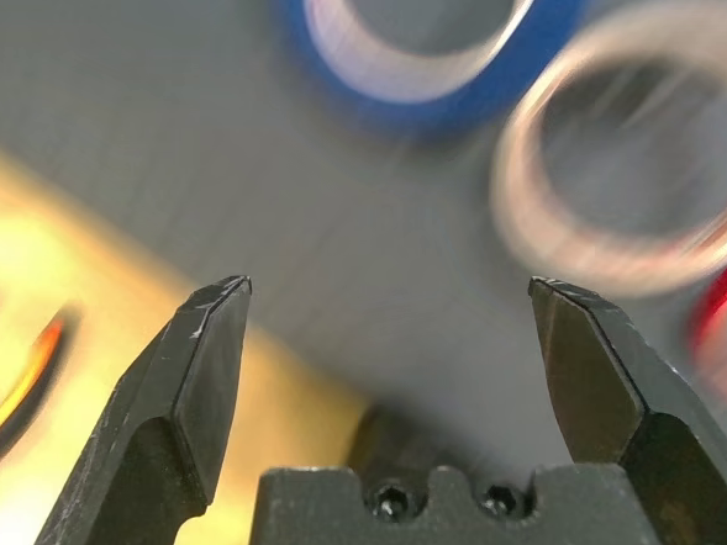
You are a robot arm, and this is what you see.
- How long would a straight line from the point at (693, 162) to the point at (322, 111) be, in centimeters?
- About 15.9cm.
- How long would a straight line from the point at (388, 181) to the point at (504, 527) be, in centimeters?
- About 19.6cm.
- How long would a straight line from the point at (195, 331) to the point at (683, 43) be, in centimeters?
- About 19.7cm.
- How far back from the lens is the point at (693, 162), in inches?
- Depth: 7.9in.
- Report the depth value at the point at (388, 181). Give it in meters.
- 0.238m or so.
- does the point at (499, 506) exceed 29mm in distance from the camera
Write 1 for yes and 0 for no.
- 1
